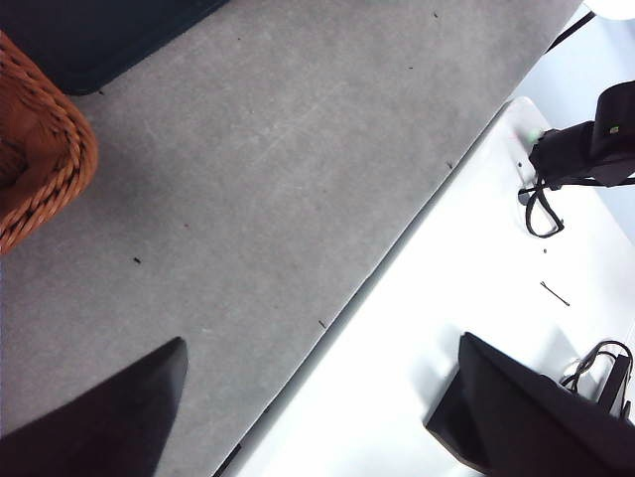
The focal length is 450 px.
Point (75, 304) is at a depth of 303 millimeters.
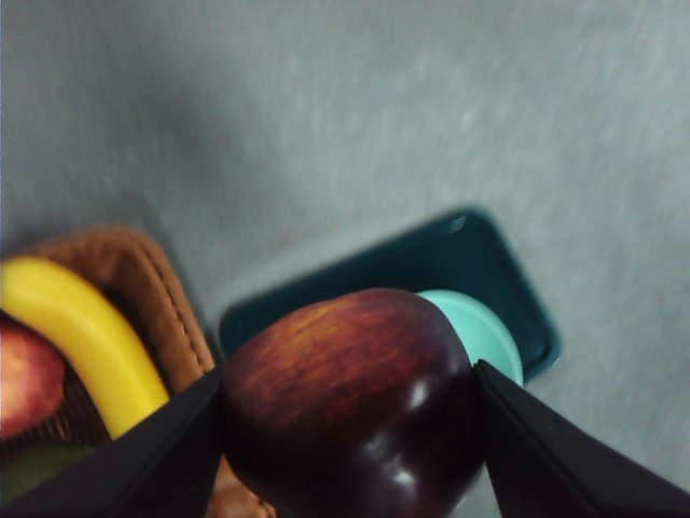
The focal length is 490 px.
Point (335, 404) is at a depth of 96 millimeters.
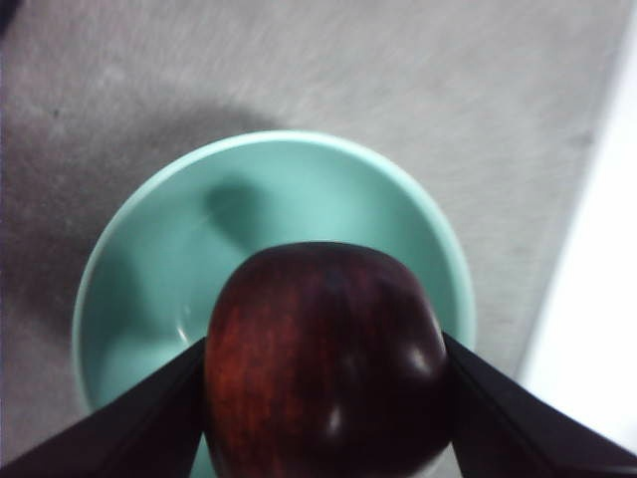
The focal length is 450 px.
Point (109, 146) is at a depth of 174 millimeters.
